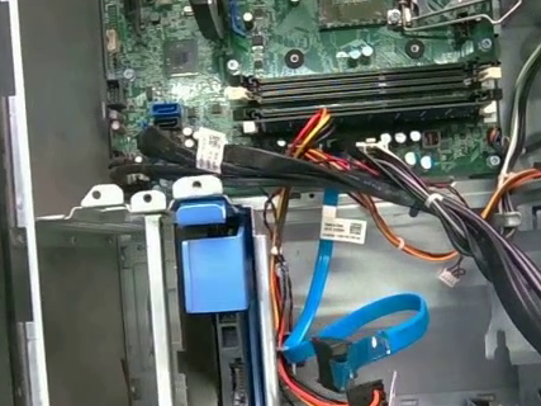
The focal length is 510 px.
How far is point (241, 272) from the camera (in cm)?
17.7
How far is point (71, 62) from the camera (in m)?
0.261
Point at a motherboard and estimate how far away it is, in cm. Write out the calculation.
Pixel: (233, 41)
Opposite edges: (107, 61), (497, 61)
Apparent size = 497 - 107 = 390 px
Physical size ≈ 24.1 cm
Depth = focal length * physical size / apparent size = 510 * 24.1 / 390 = 31.5 cm
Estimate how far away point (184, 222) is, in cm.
17.3
